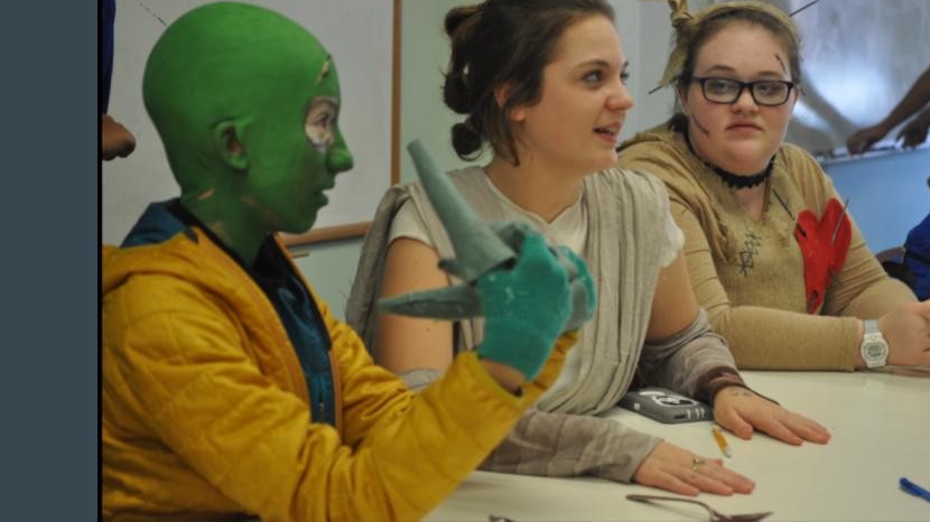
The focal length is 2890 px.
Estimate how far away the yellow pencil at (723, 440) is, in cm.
352.6
